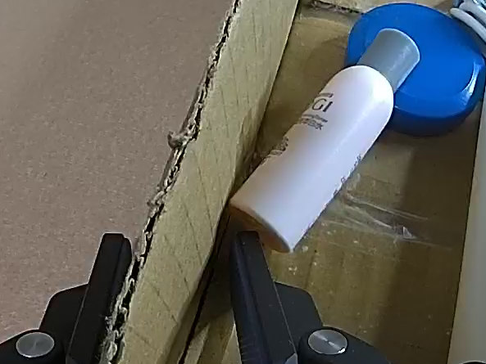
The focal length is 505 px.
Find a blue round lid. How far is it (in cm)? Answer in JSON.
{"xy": [429, 83], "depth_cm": 14.5}
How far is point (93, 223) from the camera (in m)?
0.146
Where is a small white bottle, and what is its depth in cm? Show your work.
Pixel: (322, 148)
Edge pixels: (303, 112), (361, 159)
Span in the image = √((361 - 303)² + (159 - 112)²) = 75 px
Physical span ≈ 2.0 cm
Distance = focal length × physical span / span in the image = 505 × 2.0 / 75 = 13.5 cm
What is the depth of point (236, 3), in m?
0.103
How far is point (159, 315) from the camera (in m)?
0.084
